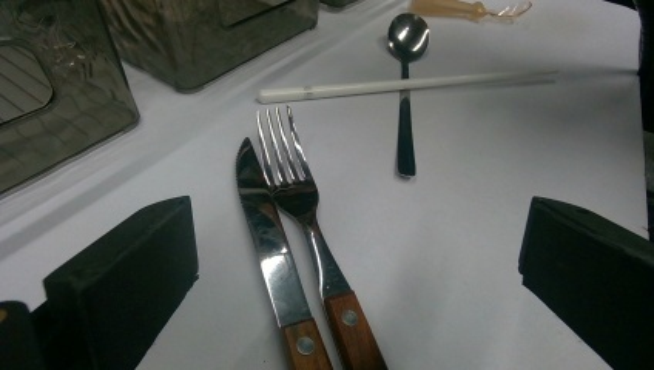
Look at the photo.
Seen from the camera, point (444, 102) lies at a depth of 24.3cm.
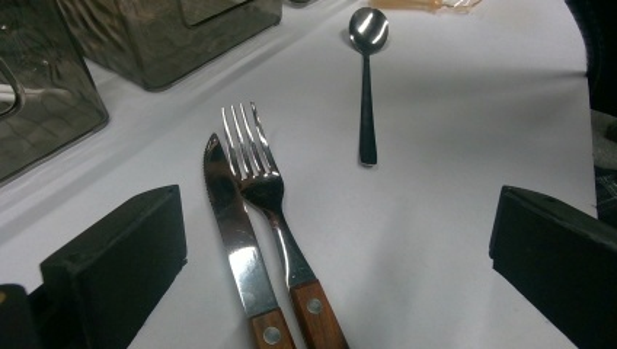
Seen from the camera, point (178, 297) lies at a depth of 12.9cm.
